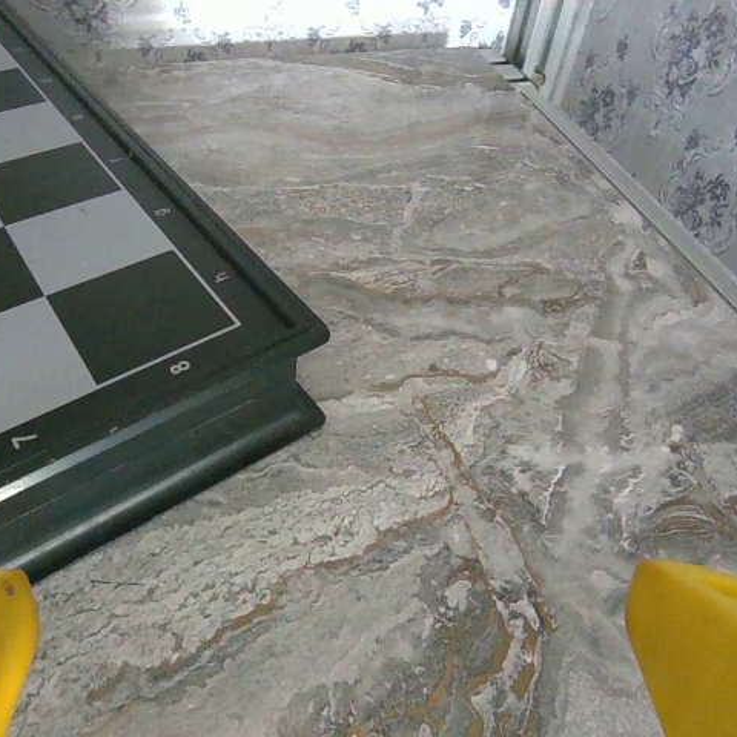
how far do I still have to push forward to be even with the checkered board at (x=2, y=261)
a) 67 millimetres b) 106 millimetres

b

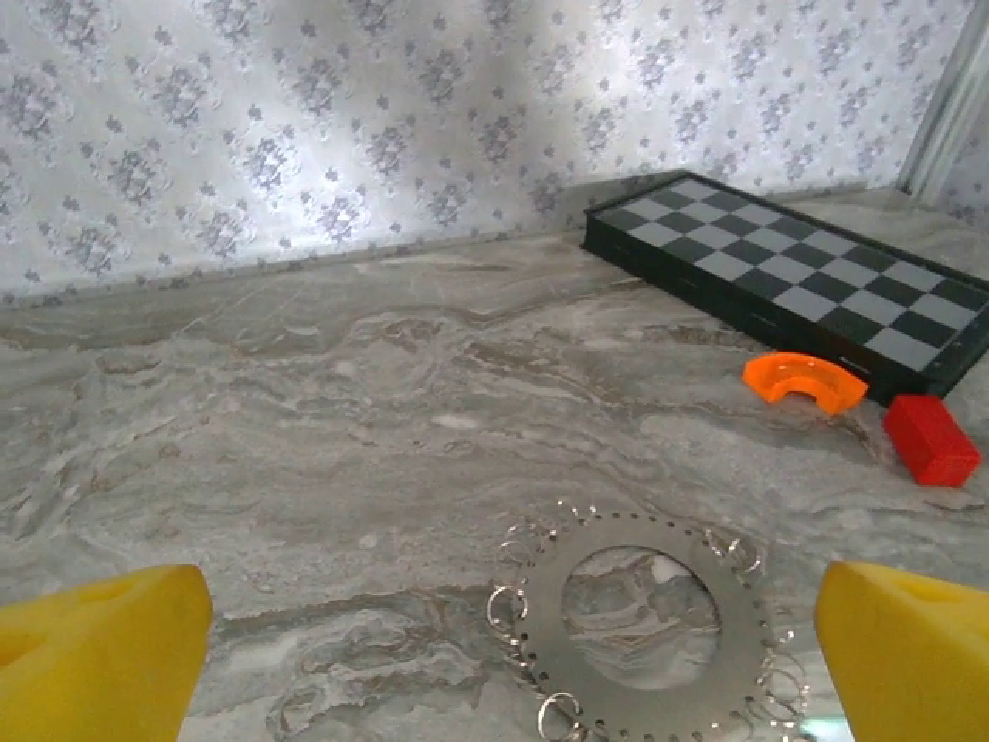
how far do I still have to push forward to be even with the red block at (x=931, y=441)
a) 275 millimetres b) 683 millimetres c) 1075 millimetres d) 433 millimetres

a

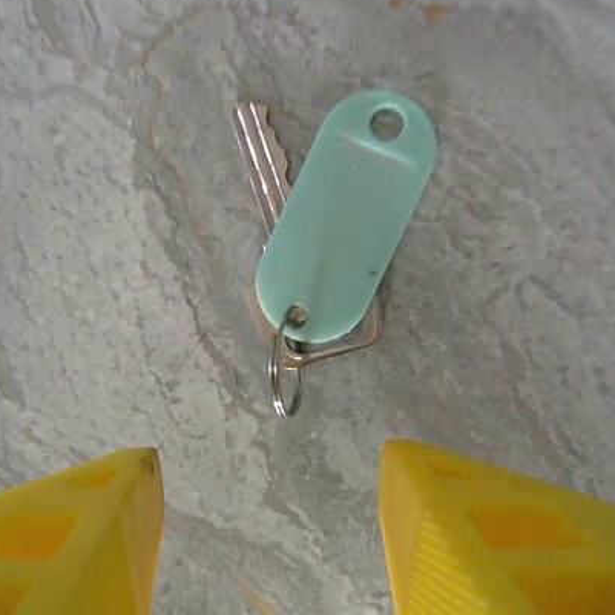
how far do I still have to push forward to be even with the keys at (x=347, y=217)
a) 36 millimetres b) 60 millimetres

a

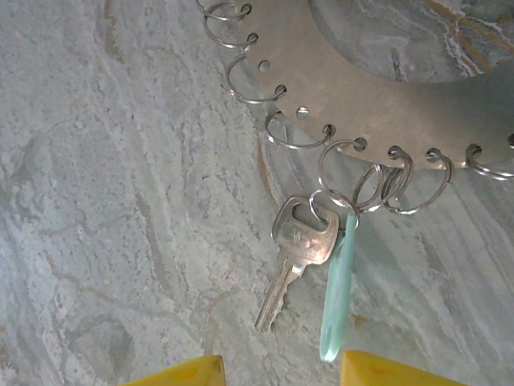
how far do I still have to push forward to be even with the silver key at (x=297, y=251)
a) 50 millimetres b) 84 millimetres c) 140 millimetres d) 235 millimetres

a

